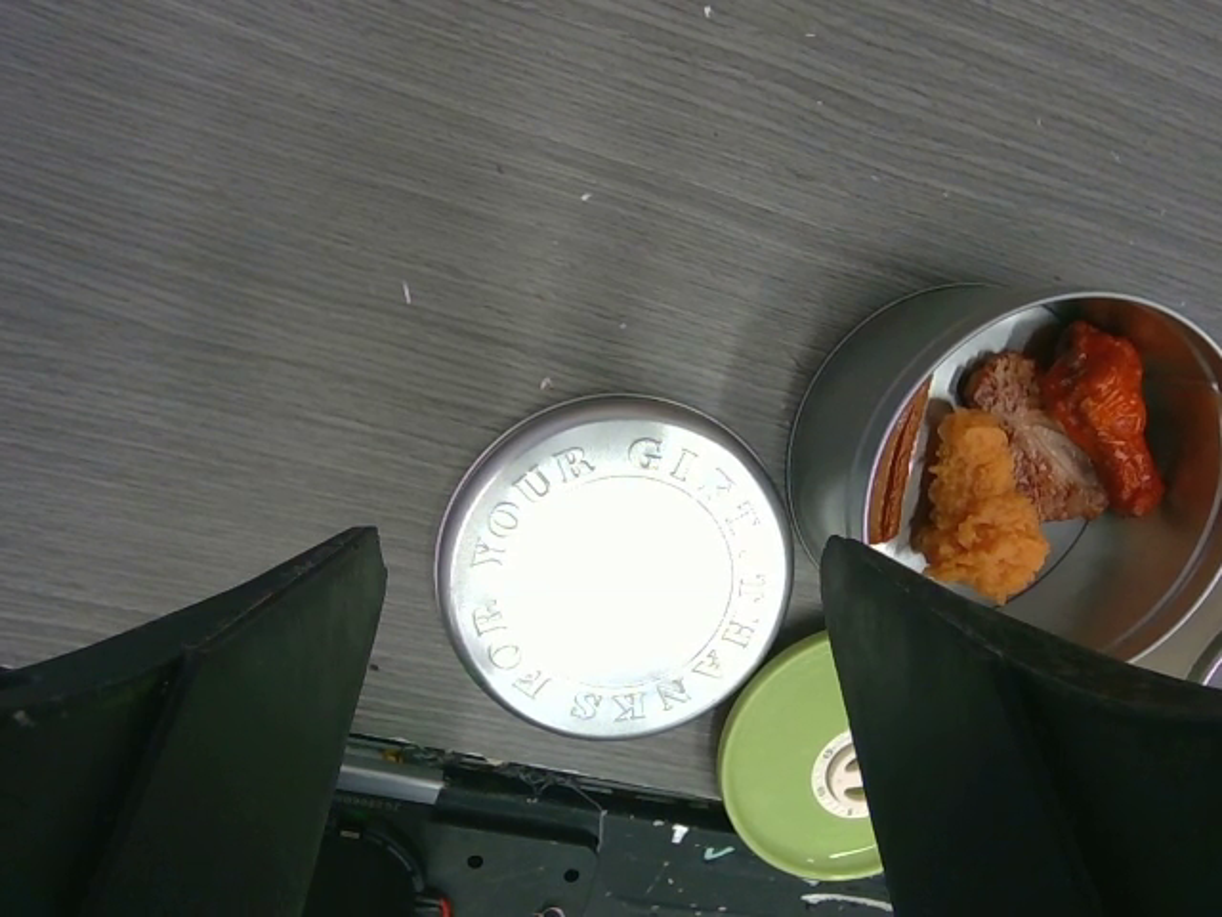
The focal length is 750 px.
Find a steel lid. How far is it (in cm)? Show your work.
Location: (617, 554)
Edge pixels: (436, 566), (789, 566)
Size in pixels = 789 - 436 = 353 px
True size: about 13.0 cm
Depth = focal length * true size / size in pixels = 750 * 13.0 / 353 = 27.6 cm
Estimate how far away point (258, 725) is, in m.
0.10
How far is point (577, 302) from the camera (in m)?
0.26
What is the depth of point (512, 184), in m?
0.25
